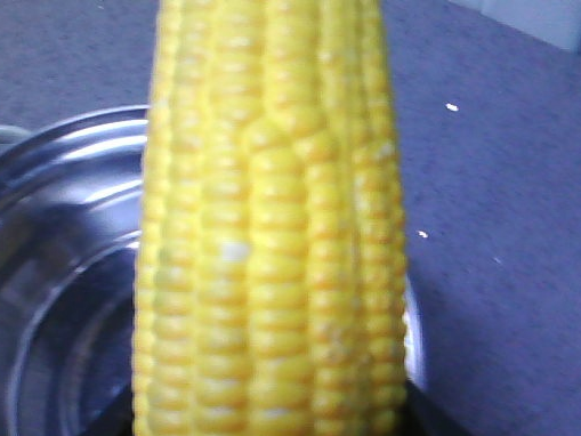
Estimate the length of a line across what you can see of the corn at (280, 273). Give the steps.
Real size ≈ 4.1 cm
Edge pixels: (138, 273), (404, 273)
Size in pixels = 404 - 138 = 266 px
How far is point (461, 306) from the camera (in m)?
0.370
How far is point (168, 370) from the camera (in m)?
0.076
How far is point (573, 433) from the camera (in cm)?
33.0
